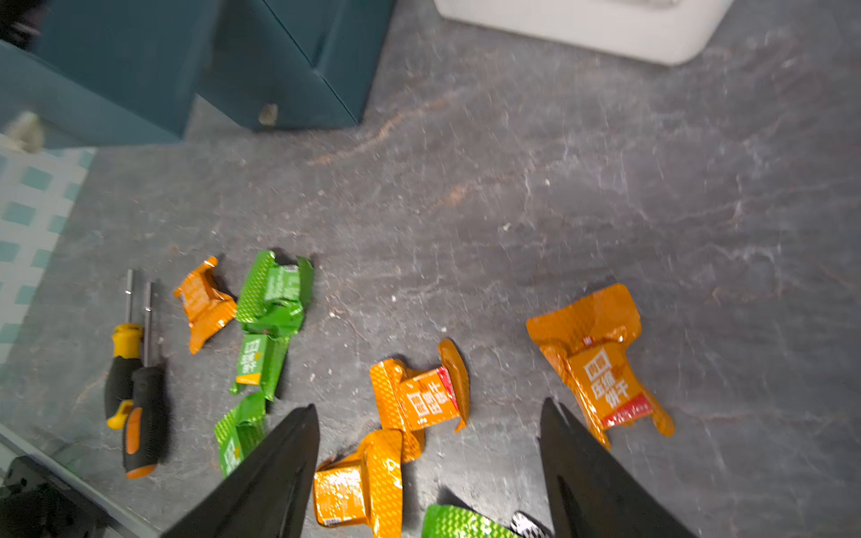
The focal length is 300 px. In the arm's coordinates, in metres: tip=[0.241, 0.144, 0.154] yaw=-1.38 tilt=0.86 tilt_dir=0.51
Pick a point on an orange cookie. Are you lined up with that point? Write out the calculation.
Orange cookie: pixel (419, 393)
Where the gripper would land, going straight down: (490, 399)
Error right in the picture ≈ -0.049 m
Error up in the picture ≈ 0.003 m
Picture right, in the arm's axes = (cos(yaw), sin(yaw)) = (cos(-1.38), sin(-1.38)) = (0.190, -0.982)
Picture up, in the arm's axes = (-sin(yaw), cos(yaw)) = (0.982, 0.190)
Move = error right · picture right + error up · picture up = -0.049 · (0.190, -0.982) + 0.003 · (0.982, 0.190) = (-0.006, 0.049) m
New position = tip + move = (0.241, 0.144) + (-0.006, 0.049) = (0.235, 0.193) m
Length of the move = √((-0.006)² + 0.049²) = 0.049 m
Lined up (within 0.02 m)? 0.049 ≥ 0.02, so no
